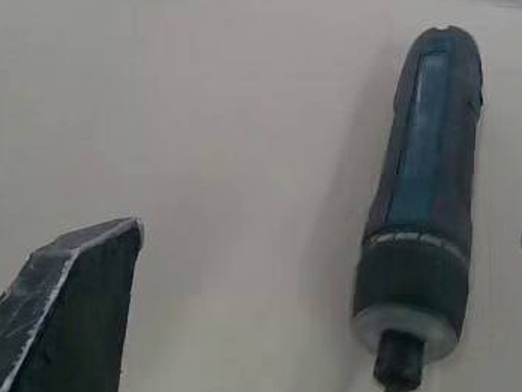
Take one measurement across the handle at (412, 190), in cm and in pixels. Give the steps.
Physical size ≈ 3.0 cm
Edge pixels: (380, 186), (469, 198)
Size in the image = sqrt((469 - 380)^2 + (198 - 186)^2) = 90 px
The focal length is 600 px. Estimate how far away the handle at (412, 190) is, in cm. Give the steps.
Depth = focal length * physical size / size in the image = 600 * 3.0 / 90 = 20.0 cm
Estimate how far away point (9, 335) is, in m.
0.063
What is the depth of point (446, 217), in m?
0.187
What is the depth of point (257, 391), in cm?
18.5
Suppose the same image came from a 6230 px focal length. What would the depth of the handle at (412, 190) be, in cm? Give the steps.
Depth = focal length * physical size / size in the image = 6230 * 3.0 / 90 = 207.7 cm
